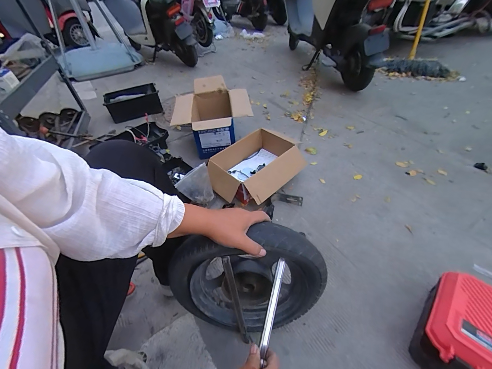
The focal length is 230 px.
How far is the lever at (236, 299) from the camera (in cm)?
53.0
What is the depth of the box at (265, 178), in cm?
97.4
